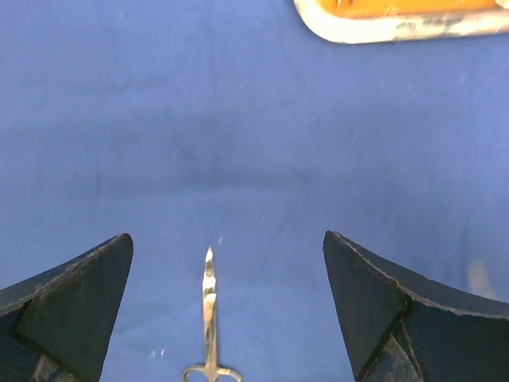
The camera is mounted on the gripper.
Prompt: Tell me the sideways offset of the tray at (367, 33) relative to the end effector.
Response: Right: 9.0 cm

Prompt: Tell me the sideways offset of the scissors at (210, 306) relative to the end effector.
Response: Left: 2.1 cm

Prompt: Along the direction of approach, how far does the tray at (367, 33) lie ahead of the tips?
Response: 13.9 cm

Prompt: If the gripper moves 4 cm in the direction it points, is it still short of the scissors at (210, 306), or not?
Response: No

